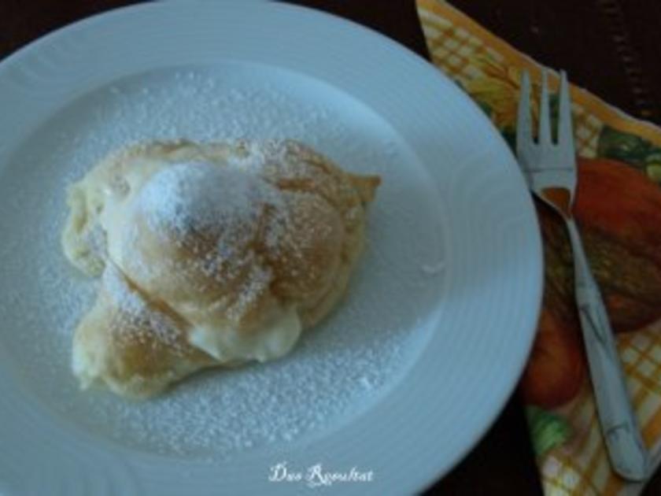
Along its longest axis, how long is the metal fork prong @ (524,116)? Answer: around 3 centimetres
